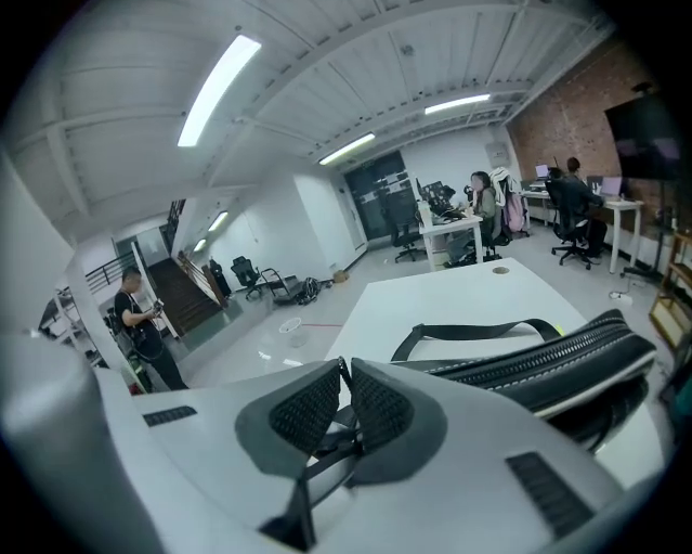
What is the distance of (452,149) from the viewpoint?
2.68 meters

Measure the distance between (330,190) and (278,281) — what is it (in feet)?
7.66

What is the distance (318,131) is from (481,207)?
2620mm

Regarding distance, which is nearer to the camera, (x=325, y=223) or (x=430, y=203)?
(x=430, y=203)

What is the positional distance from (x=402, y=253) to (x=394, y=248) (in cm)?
70.8

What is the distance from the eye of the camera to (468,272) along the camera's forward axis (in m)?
0.46

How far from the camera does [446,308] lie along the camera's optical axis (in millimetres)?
368

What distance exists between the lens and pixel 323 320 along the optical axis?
2.00 meters

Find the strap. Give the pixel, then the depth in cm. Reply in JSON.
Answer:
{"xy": [475, 329], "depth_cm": 25.5}

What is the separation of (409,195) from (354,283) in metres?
2.63

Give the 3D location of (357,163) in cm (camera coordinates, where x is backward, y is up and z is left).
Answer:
(-345.1, 272.2, -28.1)

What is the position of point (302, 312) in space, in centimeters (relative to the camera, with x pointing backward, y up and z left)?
(-240.3, -54.5, 66.1)

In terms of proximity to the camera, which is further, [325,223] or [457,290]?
[325,223]

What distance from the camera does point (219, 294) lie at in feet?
10.33

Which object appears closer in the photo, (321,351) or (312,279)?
(321,351)

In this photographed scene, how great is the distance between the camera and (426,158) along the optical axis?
299.5 cm

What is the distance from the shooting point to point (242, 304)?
3158mm

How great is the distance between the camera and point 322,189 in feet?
10.47
